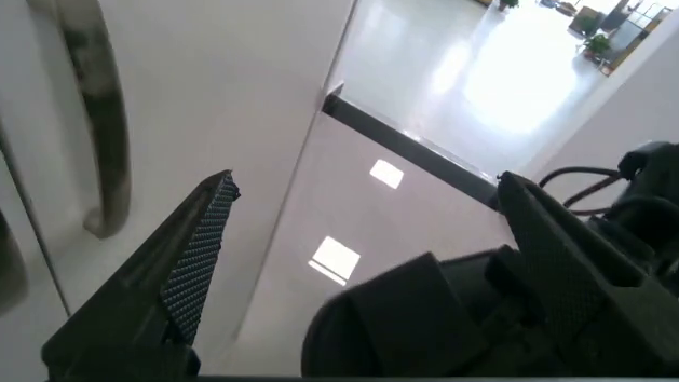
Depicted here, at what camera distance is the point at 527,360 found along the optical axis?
0.858ft

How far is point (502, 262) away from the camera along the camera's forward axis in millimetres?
292

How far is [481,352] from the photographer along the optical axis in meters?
0.25

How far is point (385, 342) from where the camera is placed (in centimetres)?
25.6

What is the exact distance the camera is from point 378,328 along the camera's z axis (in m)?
0.26

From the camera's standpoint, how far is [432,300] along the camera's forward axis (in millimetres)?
255

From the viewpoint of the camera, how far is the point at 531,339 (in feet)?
0.85

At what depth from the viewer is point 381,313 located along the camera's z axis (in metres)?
0.26

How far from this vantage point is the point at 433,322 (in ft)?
0.82
